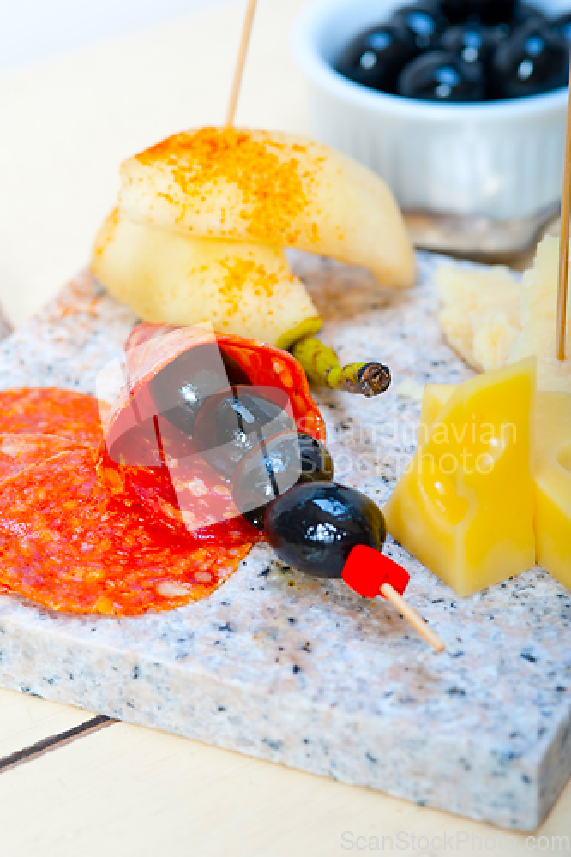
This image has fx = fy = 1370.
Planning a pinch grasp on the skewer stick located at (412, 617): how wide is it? 0.002 m
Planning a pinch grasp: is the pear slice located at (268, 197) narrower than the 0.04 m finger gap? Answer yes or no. yes
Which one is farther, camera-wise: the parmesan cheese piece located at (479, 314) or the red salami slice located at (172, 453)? the parmesan cheese piece
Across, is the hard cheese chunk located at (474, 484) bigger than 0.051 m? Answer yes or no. no
